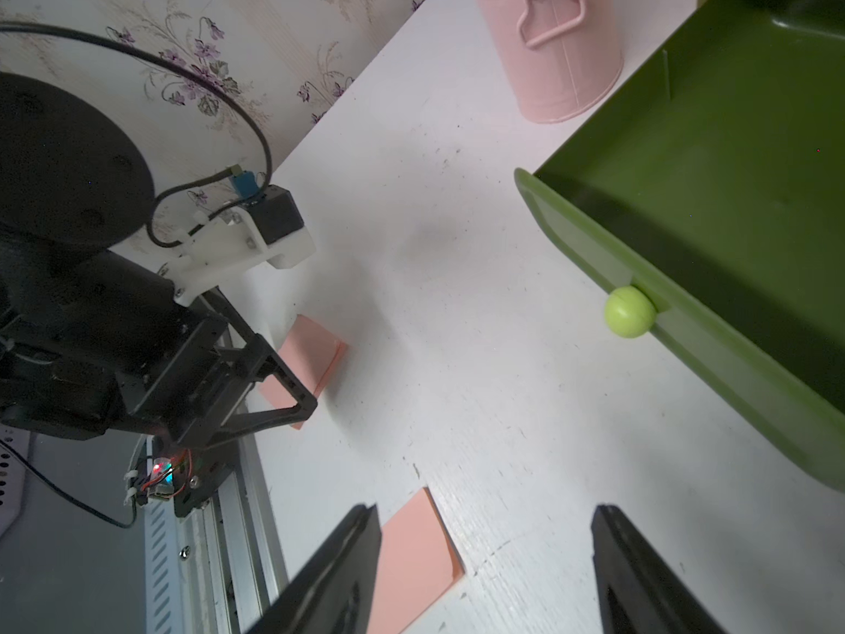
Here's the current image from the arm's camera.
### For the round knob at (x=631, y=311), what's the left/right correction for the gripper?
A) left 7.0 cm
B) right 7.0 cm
B)

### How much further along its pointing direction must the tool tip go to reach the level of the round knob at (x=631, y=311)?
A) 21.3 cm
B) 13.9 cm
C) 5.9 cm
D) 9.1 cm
D)

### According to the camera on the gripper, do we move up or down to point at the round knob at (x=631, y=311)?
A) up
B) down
A)

